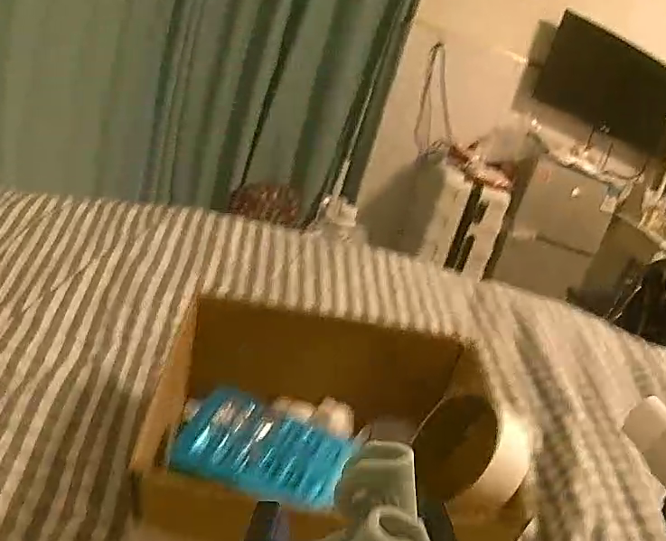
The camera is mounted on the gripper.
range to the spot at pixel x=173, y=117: 2.21 meters.
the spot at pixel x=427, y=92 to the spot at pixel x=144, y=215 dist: 1.78 meters.
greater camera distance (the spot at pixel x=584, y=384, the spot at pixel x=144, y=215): The spot at pixel x=144, y=215.
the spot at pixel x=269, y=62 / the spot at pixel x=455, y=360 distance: 2.06 meters.
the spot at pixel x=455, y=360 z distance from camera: 0.43 meters.
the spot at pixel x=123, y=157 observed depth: 1.94 meters.
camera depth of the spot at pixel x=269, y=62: 2.22 meters.
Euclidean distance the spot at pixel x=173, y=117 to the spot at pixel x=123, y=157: 0.36 meters.
